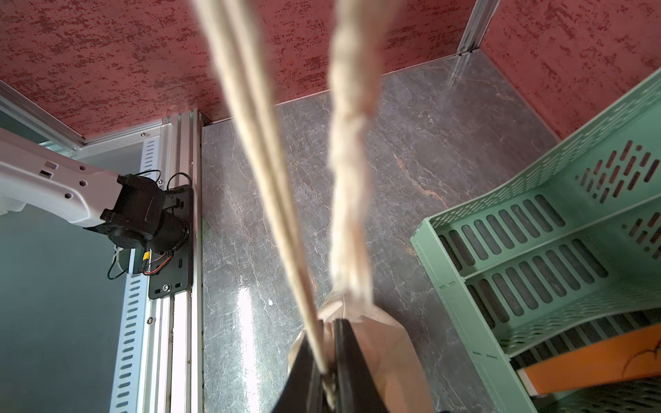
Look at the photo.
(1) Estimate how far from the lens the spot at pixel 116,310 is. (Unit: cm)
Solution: Estimated at 39.1 centimeters.
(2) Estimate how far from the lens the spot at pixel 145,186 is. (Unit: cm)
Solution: Estimated at 33.0 centimeters.
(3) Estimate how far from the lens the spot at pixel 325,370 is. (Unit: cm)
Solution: Estimated at 6.8 centimeters.
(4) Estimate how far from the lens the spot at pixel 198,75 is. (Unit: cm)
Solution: Estimated at 51.3 centimeters.
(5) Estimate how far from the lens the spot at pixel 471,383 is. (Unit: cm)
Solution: Estimated at 30.8 centimeters.
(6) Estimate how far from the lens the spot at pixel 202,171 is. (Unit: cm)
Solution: Estimated at 49.9 centimeters.
